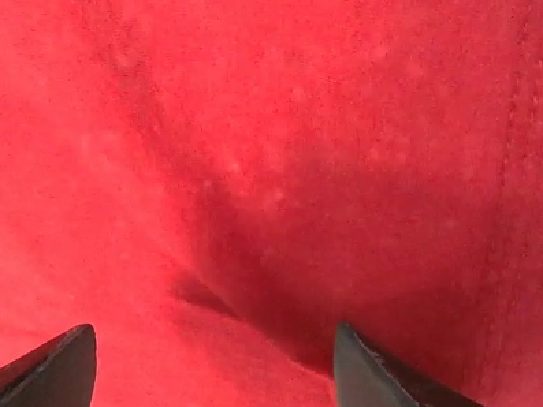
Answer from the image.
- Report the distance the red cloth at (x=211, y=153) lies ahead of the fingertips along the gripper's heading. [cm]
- about 2.8 cm
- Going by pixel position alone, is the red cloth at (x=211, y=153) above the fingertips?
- yes
